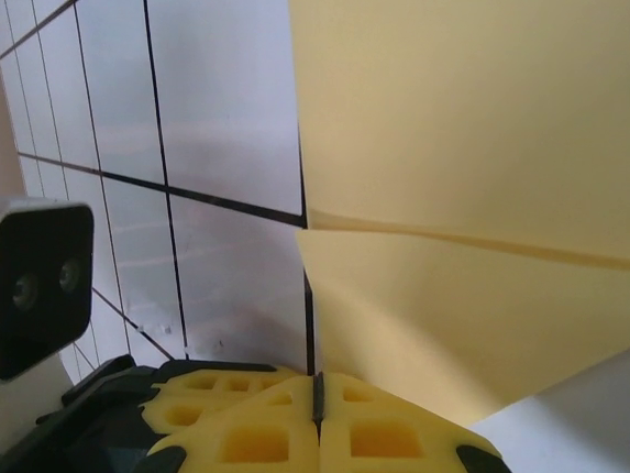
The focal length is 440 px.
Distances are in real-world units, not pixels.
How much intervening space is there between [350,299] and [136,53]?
0.516ft

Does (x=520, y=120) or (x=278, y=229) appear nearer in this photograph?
(x=520, y=120)

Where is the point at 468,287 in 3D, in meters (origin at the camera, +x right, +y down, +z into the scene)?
(0.034, 0.011, 0.096)

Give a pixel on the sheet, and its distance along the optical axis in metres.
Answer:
(486, 136), 0.086 metres

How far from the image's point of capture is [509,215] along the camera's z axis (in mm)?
86

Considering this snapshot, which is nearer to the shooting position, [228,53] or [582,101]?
[582,101]

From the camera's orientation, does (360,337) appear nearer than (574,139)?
No

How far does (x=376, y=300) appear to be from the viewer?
117 mm

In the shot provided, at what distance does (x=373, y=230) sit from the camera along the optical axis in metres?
0.113

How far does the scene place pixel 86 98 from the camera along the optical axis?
0.268 metres

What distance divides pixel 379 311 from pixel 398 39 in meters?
0.067

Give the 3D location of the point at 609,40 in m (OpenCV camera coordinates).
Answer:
(0.046, -0.031, 0.068)

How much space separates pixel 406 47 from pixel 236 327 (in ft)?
0.418

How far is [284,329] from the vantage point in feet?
0.506

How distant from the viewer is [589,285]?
78 millimetres

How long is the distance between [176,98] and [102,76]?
91 mm

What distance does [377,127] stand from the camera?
0.346ft

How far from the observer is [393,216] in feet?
0.353
